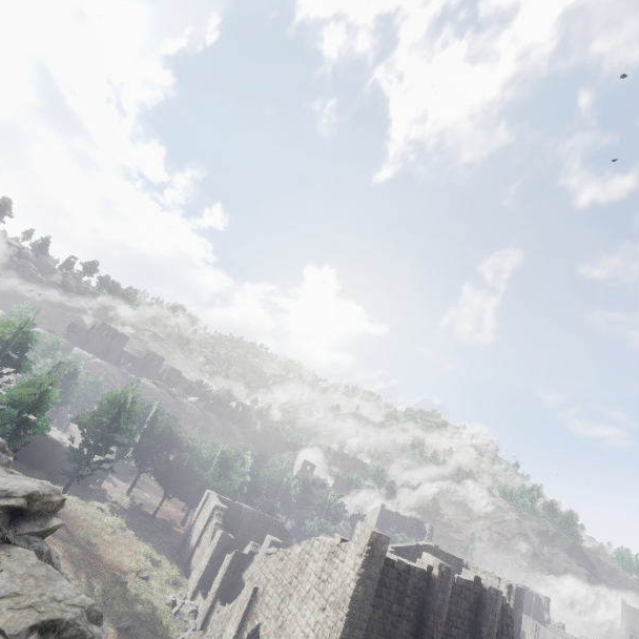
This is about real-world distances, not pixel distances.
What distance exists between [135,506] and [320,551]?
3638cm

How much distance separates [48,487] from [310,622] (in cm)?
1560

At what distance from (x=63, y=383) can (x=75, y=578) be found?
1365 inches

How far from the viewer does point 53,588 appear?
6456 mm

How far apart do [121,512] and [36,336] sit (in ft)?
73.4

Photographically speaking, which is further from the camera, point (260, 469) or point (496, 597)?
point (260, 469)

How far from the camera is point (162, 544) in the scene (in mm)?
36352

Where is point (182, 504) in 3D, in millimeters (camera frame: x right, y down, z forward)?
(-24592, 33479, 60638)

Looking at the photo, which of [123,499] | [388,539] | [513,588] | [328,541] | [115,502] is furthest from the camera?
[123,499]

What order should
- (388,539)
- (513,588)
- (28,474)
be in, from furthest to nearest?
1. (28,474)
2. (513,588)
3. (388,539)

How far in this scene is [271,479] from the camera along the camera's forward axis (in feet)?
226

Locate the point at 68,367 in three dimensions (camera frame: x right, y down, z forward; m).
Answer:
(-37.75, 7.38, 51.03)

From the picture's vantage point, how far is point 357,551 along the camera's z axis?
16921mm

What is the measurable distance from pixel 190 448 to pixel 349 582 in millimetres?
41096

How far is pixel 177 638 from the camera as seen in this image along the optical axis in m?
23.8

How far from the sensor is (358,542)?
56.3 feet

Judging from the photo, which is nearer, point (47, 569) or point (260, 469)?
point (47, 569)

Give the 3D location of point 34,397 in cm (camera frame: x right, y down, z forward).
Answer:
(-1950, 543, 2318)

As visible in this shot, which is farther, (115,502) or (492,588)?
(115,502)

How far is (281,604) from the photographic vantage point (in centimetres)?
2007

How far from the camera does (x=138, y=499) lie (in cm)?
4907

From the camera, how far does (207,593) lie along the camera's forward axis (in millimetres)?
29832

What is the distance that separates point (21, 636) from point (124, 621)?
24023 millimetres
